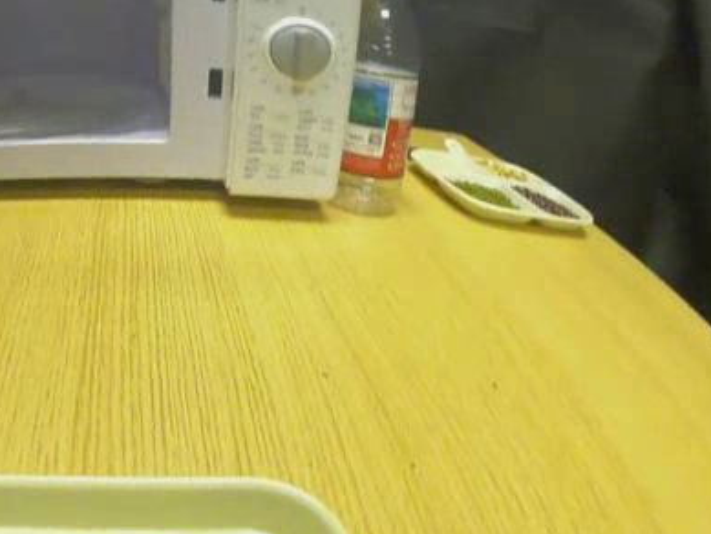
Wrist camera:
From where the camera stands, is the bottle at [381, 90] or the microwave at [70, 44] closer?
The microwave.
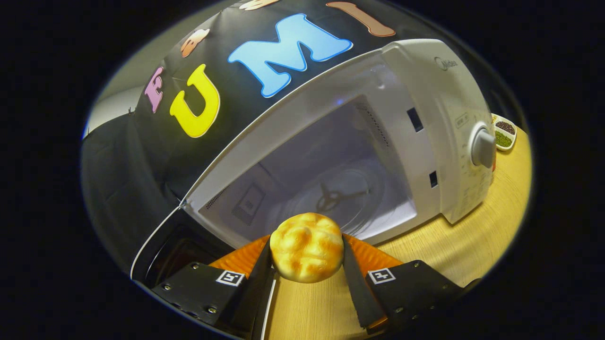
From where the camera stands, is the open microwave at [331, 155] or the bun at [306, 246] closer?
The bun.
